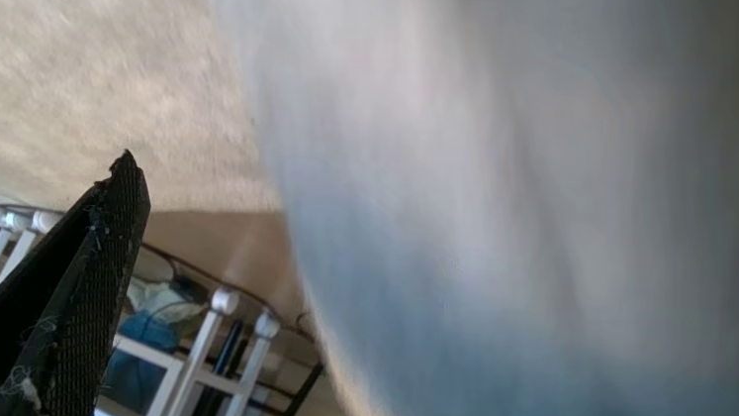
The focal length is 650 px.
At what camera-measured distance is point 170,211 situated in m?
0.674

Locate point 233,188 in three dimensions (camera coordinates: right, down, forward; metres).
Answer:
(-0.106, -0.014, 0.495)

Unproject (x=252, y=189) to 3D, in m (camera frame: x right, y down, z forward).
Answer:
(-0.089, -0.013, 0.483)

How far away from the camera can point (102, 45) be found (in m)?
0.333

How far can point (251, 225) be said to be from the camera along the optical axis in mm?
618

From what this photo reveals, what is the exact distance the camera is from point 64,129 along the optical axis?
1.699ft

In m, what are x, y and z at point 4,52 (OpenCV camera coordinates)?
(-0.231, -0.098, 0.397)

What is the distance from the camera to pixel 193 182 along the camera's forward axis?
52.7 cm

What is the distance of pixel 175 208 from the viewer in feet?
2.134

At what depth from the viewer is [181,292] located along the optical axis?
125.7cm

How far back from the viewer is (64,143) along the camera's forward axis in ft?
1.840

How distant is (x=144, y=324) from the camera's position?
1404mm

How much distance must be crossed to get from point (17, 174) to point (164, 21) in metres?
0.632
